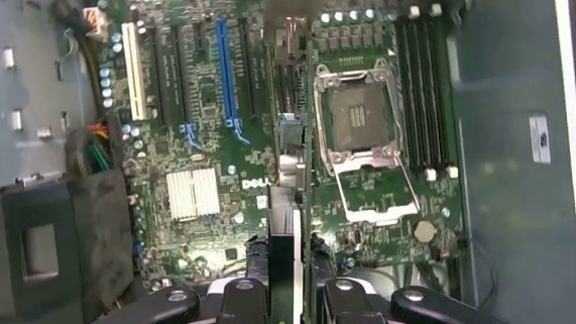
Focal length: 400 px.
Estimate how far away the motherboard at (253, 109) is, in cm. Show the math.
Physical span ≈ 30.2 cm
Opposite edges: (122, 125), (448, 87)
Apparent span = √((448 - 122)² + (125 - 87)²) = 328 px
Distance from the camera = focal length · physical span / apparent span = 400 · 30.2 / 328 = 36.8 cm
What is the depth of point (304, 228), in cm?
14.0
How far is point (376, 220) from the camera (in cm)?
31.5
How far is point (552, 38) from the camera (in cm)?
23.0
